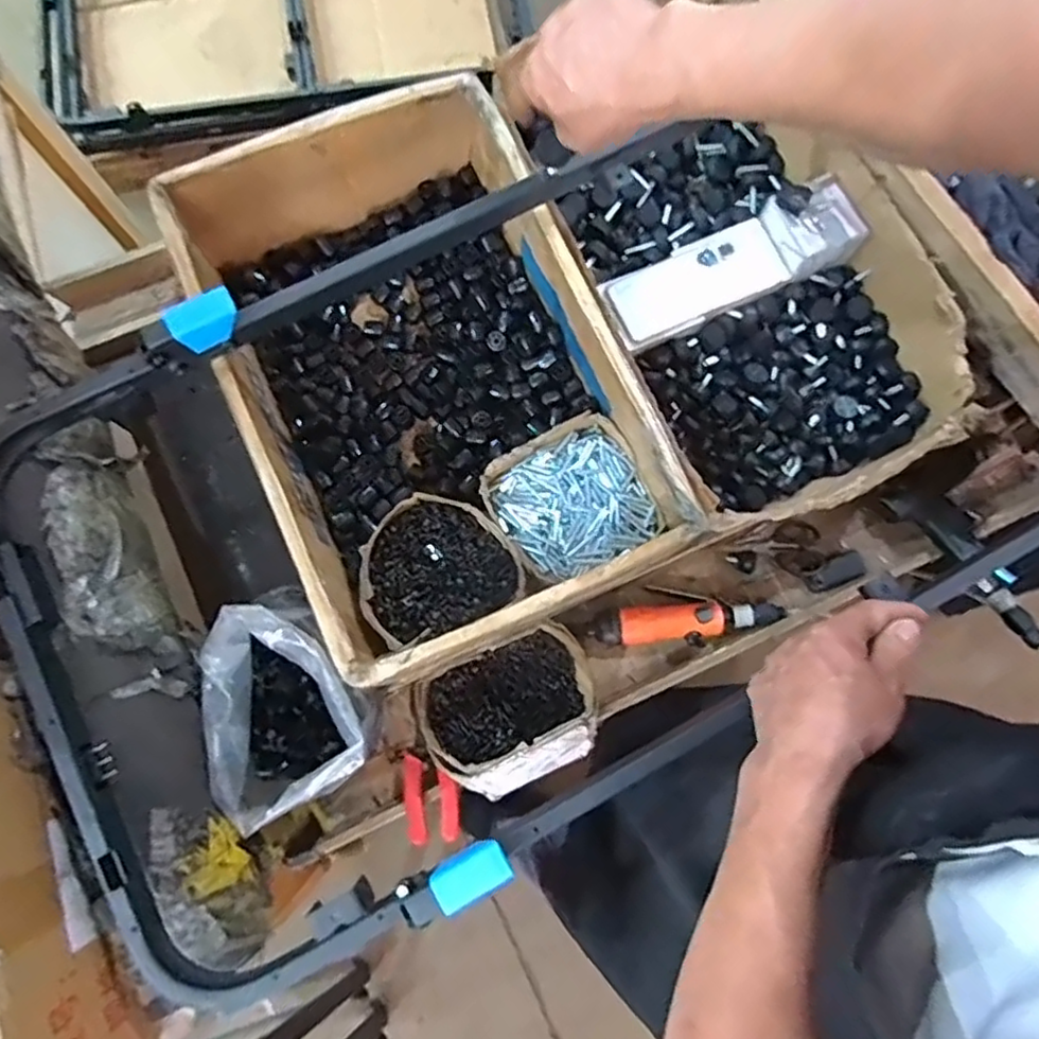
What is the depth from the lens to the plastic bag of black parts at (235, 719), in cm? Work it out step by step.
Edge pixels: (251, 604), (251, 835)
Actual size across the line of sight ≈ 21.6 cm
Apparent size = 835 − 604 = 231 px
Focal length ≈ 690 px
Depth = focal length × actual size / apparent size = 690 × 21.6 / 231 = 64.5 cm
